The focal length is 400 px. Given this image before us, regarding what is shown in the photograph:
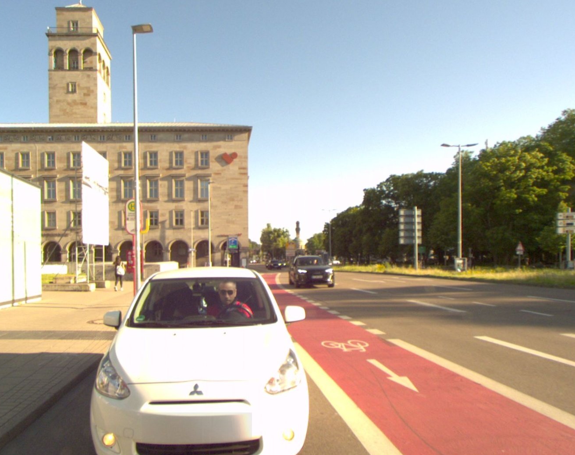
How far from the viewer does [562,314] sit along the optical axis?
11100 millimetres

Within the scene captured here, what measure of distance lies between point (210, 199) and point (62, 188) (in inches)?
813

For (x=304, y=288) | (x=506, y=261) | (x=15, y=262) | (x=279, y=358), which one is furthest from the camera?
(x=506, y=261)

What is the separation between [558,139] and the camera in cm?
7140

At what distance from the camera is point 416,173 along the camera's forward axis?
78.8 meters

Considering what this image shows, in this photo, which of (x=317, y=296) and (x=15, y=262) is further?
(x=317, y=296)

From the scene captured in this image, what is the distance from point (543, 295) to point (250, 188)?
44.4 m

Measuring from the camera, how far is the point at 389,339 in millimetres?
8176

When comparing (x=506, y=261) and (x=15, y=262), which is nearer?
(x=15, y=262)

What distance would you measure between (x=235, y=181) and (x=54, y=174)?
987 inches

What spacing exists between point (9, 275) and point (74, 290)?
6161mm

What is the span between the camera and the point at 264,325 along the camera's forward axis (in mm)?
4339

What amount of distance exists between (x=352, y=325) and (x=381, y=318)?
141cm

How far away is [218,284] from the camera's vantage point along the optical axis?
169 inches

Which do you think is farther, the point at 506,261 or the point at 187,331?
the point at 506,261

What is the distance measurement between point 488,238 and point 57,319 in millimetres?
61915

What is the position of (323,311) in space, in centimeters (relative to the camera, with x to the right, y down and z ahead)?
(99, 258, 1223)

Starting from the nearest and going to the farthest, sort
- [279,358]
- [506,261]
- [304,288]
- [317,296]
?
1. [279,358]
2. [317,296]
3. [304,288]
4. [506,261]

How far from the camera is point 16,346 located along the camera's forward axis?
6.53 meters

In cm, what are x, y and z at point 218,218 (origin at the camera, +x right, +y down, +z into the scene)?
(-1013, -125, 5551)

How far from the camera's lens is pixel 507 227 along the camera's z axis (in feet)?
185

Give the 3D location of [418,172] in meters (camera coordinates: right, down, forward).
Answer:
(23.22, -9.80, 79.64)

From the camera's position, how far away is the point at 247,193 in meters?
56.4
